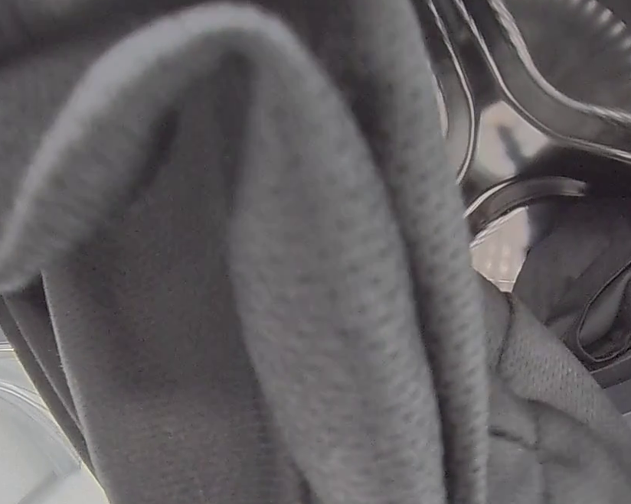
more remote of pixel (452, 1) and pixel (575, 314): pixel (452, 1)
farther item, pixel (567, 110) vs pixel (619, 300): pixel (567, 110)
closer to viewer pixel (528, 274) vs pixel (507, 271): pixel (528, 274)
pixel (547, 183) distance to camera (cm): 42.2
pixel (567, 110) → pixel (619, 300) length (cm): 25.4
